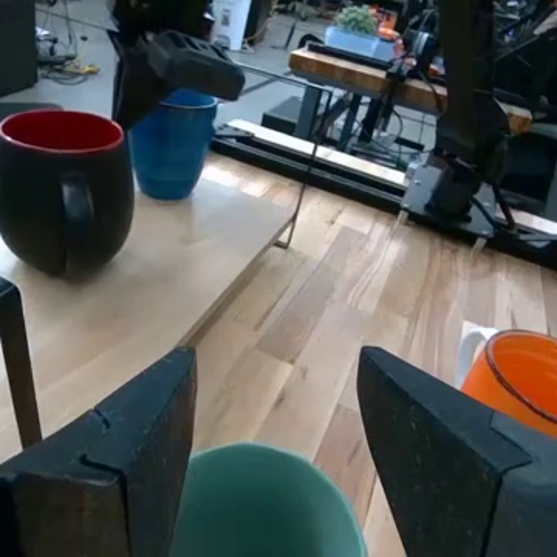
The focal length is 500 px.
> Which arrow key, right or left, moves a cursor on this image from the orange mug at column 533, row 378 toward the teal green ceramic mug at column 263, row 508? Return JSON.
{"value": "left"}
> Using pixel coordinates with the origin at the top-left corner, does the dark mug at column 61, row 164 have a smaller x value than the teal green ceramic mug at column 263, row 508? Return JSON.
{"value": "yes"}
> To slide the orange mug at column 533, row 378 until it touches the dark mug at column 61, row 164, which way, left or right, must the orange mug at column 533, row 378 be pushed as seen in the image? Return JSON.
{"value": "left"}
